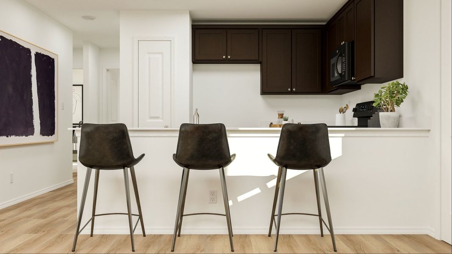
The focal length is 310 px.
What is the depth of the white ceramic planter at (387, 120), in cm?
290.4
